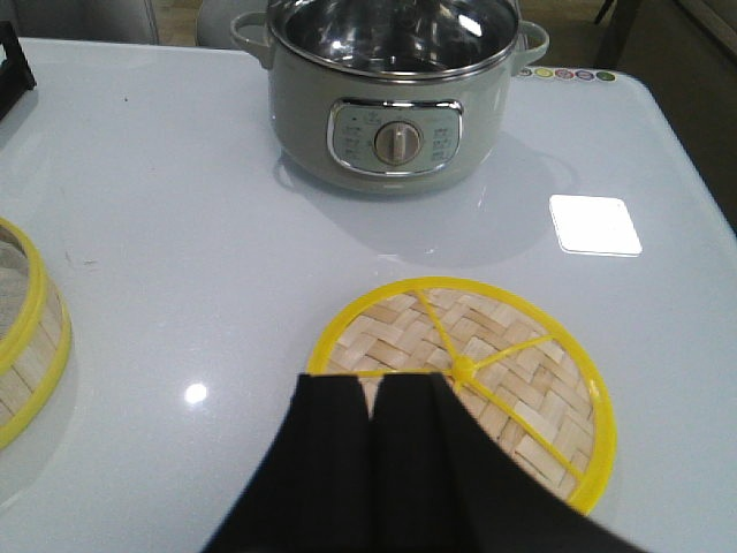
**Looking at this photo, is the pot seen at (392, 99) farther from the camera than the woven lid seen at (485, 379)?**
yes

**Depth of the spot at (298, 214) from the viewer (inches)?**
That's 22.2 in.

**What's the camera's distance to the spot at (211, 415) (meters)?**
0.413 m.

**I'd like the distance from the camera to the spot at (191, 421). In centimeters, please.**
Depth: 40.9 cm.

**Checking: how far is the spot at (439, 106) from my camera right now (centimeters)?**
About 49.3 cm from the camera.

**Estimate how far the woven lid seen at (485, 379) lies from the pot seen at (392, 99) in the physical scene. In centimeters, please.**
It's about 24.5 cm.

